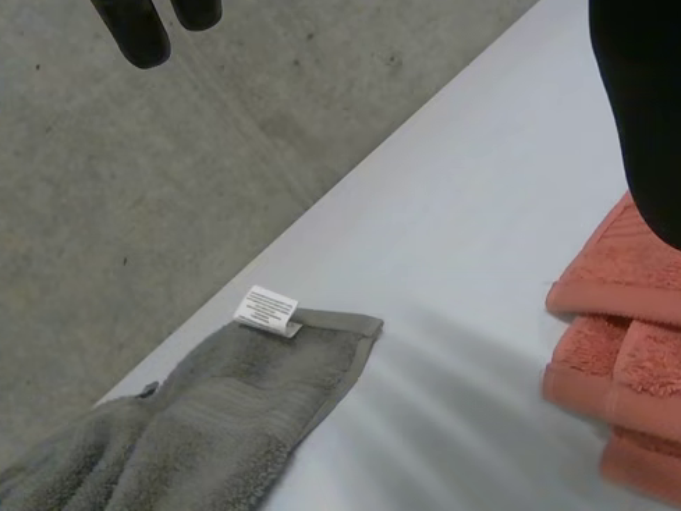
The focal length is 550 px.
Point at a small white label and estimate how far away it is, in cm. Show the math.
Pixel: (266, 309)
Edge pixels: (264, 329), (275, 293)
Size in the image = √((275 − 264)² + (329 − 293)²) = 38 px
True size ≈ 2.4 cm
Distance from the camera = focal length × true size / size in the image = 550 × 2.4 / 38 = 34.7 cm
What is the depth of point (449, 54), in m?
0.780
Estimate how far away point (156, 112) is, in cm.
62.6
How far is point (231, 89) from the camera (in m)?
0.659
